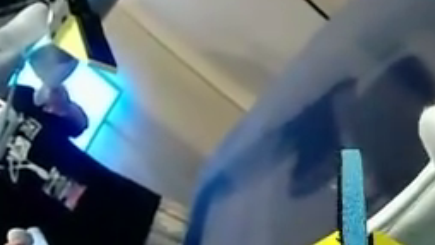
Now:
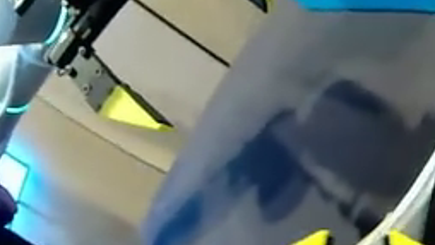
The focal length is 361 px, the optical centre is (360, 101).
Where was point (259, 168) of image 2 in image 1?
[306, 137]
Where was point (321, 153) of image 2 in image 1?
[363, 134]
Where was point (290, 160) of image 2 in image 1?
[333, 135]
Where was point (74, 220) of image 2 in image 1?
[153, 148]
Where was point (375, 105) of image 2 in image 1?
[433, 92]
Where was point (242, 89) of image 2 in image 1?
[324, 49]
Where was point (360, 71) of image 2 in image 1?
[431, 49]
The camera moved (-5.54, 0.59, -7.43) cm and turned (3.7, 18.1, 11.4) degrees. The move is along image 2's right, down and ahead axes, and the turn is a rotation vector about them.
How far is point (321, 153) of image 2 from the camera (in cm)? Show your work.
Match in image 1: (363, 134)
Lens distortion: small
With the camera's turn undone = (363, 134) rotated by (-3.7, -18.1, -11.4) degrees = (255, 170)
Shift in x = 255 − 321 = -66 px
Pixels from centre = 255 − 360 = -105 px
Depth = (focal length × move right − pixels from centre × move ahead) / shift = (361 × (-5.54) − (-105) × (-7.43)) / (-66) = (-1999.94 − 780.15) / (-66) = -2780.09 / (-66) = 42.1 cm
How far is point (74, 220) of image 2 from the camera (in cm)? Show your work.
Match in image 1: (153, 148)
Lens distortion: too large to triangulate
Depth ≈ 143.7 cm
